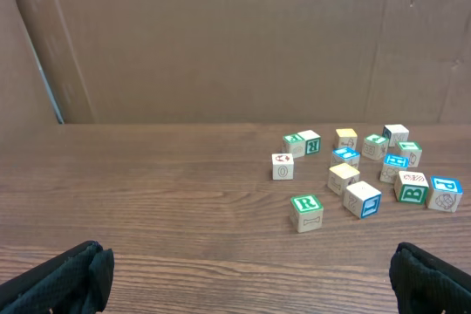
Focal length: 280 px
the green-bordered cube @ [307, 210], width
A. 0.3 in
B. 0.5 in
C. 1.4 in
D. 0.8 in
C
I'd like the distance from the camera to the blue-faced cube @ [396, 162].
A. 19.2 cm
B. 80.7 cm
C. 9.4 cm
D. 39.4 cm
D
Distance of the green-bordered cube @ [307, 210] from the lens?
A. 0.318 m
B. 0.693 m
A
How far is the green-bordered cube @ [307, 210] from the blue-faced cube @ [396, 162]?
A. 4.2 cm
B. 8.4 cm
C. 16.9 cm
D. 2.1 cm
C
